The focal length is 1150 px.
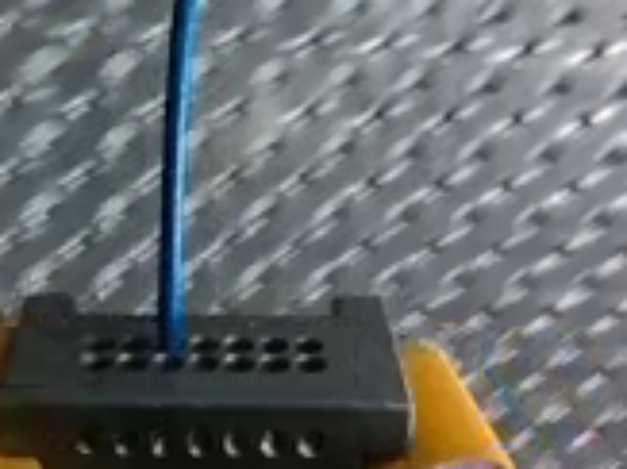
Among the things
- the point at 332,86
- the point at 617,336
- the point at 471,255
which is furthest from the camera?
the point at 617,336

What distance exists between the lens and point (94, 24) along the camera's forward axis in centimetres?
29.0

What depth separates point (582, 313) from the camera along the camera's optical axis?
0.36 m

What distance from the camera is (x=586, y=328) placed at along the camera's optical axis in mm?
361

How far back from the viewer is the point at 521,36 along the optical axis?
321 mm

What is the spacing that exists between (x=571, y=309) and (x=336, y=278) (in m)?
0.07

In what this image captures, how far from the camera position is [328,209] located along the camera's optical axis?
0.33 m

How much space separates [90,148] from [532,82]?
0.12 m

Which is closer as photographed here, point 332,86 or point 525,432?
point 332,86

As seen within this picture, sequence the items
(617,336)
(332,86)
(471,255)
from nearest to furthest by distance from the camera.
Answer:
(332,86) < (471,255) < (617,336)

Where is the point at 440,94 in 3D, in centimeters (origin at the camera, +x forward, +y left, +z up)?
(32.1, -3.4, 3.8)

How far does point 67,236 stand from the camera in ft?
1.01

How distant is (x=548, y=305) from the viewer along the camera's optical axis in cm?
35.5

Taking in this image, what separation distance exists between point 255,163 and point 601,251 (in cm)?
10.9

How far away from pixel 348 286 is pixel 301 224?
0.03m

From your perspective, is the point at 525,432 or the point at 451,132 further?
the point at 525,432

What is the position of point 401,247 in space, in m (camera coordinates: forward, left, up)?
(0.336, -0.025, -0.004)

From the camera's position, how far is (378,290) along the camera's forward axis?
340mm

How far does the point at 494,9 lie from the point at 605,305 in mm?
100

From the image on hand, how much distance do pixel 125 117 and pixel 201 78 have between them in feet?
0.07

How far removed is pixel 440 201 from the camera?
333 mm

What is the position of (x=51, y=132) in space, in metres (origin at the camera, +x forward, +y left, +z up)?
(0.297, 0.068, 0.027)

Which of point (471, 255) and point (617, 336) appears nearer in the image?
point (471, 255)
